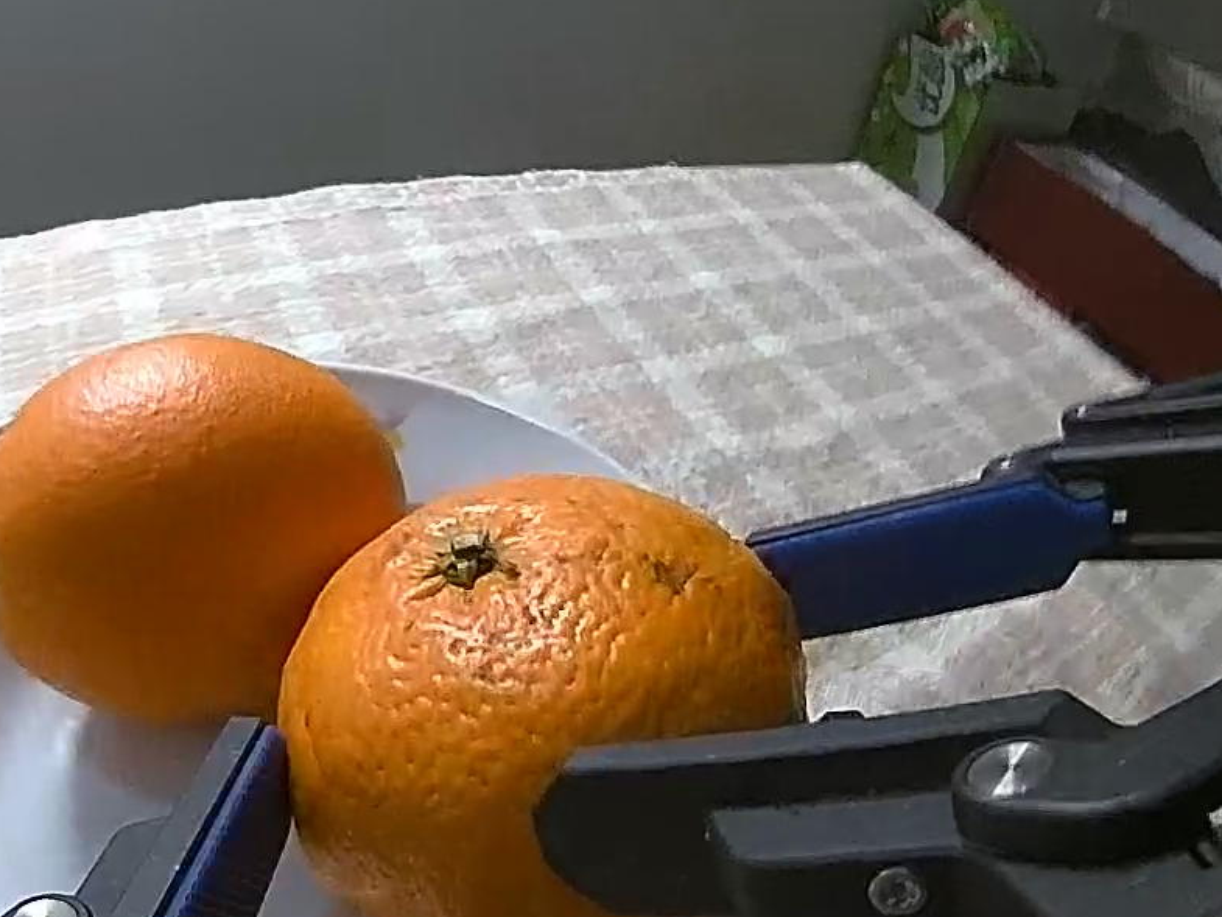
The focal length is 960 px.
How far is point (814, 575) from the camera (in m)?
0.139
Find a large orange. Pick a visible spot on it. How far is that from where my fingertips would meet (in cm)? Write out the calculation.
Where the fingertips would meet: pixel (546, 730), depth ≈ 13.1 cm
Large orange: pixel (526, 623), depth ≈ 10.6 cm
Forward = object depth - fingertip depth = 10.6 - 13.1 = -2.5 cm
Right of the fingertips ≈ -0.2 cm
Down from the fingertips ≈ -1.9 cm
Total distance = √(forward² + right² + down²) = √((-2.5)² + (-0.2)² + (-1.9)²) = 3.1 cm
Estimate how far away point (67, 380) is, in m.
0.139
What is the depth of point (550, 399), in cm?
26.6
